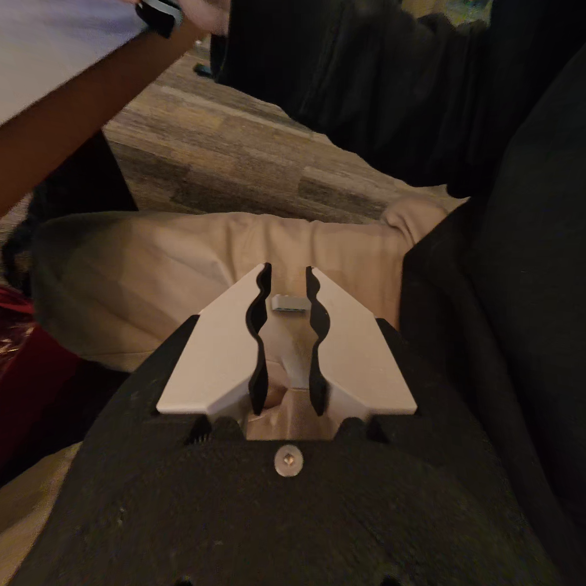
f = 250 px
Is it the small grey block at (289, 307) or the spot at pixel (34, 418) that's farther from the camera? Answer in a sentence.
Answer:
Checking the small grey block at (289, 307) against the spot at pixel (34, 418), the farther from the camera turns out to be the spot at pixel (34, 418).
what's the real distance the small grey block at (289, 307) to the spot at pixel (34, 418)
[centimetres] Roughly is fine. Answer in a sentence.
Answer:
A string stretched from the small grey block at (289, 307) to the spot at pixel (34, 418) would measure 72 cm.
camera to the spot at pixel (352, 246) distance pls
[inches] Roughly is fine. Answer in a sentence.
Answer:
The distance from the camera to the spot at pixel (352, 246) is 10 in.
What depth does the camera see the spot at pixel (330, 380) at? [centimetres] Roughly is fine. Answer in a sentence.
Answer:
The estimated depth of the spot at pixel (330, 380) from the camera is 7 cm.
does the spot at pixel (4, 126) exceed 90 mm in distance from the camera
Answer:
Yes
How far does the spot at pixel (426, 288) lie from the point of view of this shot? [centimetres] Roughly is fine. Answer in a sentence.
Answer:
The spot at pixel (426, 288) appears at a camera distance of 21 cm.
